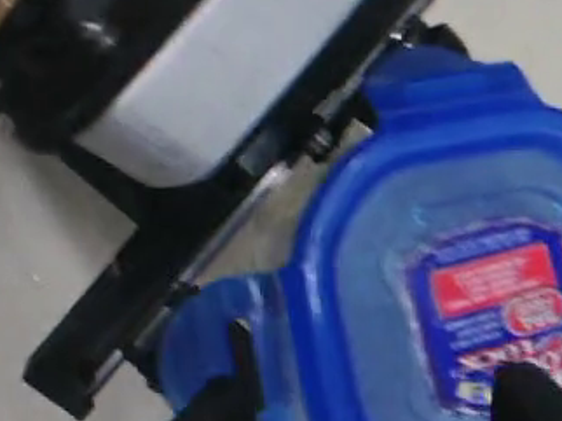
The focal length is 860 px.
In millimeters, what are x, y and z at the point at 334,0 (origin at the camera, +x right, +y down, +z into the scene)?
(11, -41, 170)

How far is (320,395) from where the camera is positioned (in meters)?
0.163

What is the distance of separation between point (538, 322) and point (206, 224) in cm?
8.8

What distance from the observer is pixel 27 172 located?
0.341 meters

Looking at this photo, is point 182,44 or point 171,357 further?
point 171,357

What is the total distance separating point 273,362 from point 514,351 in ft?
0.160

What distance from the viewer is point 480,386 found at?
17.0cm

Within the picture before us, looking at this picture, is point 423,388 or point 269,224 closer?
point 423,388

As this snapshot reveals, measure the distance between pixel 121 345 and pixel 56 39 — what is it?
3.35 inches

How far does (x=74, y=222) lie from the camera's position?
0.342 m

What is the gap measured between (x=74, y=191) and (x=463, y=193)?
207 millimetres

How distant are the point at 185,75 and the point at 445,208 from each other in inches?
2.25

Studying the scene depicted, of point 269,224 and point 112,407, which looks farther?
point 112,407

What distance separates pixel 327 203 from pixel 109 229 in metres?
0.193

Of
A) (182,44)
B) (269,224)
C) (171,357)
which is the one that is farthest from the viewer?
(269,224)

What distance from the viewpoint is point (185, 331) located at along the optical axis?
0.184m

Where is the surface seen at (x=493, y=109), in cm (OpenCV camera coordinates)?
(4.4, -2.1, 17.5)

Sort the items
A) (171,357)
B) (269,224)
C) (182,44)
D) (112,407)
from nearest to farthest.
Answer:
(182,44) → (171,357) → (269,224) → (112,407)

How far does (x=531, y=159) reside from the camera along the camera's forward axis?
0.176 meters

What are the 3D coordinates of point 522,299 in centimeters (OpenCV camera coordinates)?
(4.9, 1.8, 17.2)

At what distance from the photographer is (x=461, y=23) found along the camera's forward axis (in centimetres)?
37.9

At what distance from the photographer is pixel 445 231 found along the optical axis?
17.1cm

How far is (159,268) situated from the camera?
8.89 inches
